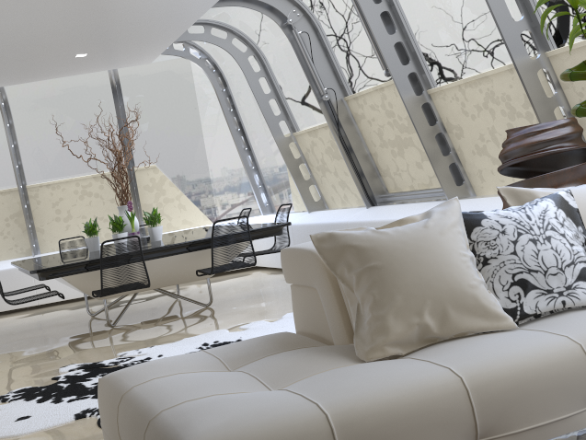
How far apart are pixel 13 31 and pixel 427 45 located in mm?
3689

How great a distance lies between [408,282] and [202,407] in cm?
87

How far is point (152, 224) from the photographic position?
28.4 feet

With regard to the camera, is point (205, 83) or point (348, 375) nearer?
point (348, 375)

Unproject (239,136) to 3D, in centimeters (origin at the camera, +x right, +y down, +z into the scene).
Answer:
(-76, -119, 1161)

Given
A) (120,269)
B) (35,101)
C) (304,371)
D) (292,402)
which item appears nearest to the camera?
(292,402)

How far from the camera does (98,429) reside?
438 cm

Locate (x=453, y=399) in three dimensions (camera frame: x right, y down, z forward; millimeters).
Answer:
(478, 535, 2519)

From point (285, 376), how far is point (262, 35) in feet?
23.8

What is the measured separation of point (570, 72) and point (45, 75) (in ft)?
28.7

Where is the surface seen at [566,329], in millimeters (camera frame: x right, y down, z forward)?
(924, 367, 2874)

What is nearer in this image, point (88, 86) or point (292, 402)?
point (292, 402)

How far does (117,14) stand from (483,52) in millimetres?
3211

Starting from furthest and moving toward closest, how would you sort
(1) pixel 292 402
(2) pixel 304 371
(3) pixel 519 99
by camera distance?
(3) pixel 519 99
(2) pixel 304 371
(1) pixel 292 402

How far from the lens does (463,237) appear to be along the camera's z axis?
123 inches

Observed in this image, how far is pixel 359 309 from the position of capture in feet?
10.0

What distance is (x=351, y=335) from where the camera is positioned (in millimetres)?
3256

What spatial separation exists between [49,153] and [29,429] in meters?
7.31

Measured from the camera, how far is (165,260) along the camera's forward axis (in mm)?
7743

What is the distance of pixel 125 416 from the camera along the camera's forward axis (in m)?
2.89

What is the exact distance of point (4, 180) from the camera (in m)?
11.3

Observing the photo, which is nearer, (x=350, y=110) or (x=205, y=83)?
(x=350, y=110)

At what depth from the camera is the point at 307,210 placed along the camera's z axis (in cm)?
1022
